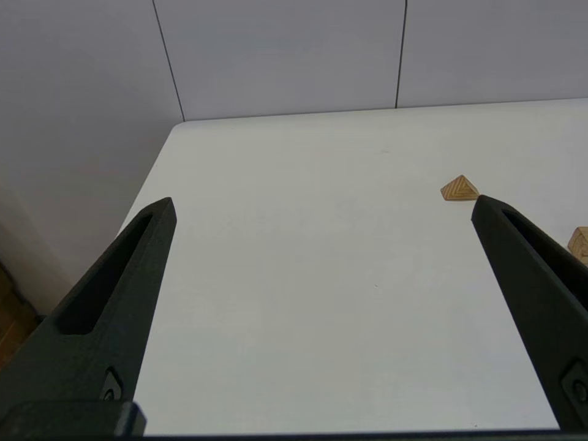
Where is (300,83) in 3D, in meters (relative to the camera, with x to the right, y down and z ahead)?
(0.012, -0.242, 0.700)

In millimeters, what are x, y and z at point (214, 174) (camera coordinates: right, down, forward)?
(-118, -69, 594)

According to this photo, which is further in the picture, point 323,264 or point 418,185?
point 418,185

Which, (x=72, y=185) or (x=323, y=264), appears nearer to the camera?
(x=323, y=264)

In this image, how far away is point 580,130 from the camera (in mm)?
621

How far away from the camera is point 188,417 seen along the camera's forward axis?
318 mm

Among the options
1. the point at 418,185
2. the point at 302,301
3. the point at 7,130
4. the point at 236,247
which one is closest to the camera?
the point at 302,301

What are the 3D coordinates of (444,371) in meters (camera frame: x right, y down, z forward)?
(0.128, 0.129, 0.332)

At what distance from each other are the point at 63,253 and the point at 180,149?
0.571 metres

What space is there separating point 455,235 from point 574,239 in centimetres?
12.1

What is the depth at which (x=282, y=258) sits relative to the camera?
451 millimetres

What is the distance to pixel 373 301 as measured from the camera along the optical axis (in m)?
0.394

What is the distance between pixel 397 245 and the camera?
0.454 m

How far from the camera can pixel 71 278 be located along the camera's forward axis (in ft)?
3.550

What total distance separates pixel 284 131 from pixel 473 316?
0.438 metres

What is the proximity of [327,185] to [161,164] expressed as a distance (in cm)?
26.9

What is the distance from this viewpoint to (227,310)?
0.399 meters

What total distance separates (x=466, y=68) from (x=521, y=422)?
576 mm

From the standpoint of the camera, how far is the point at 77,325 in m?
0.079

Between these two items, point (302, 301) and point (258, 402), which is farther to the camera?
point (302, 301)

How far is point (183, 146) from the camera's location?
668 millimetres

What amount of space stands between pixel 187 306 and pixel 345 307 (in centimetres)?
16.1

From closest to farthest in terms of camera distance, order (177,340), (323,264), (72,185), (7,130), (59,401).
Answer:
(59,401), (177,340), (323,264), (7,130), (72,185)
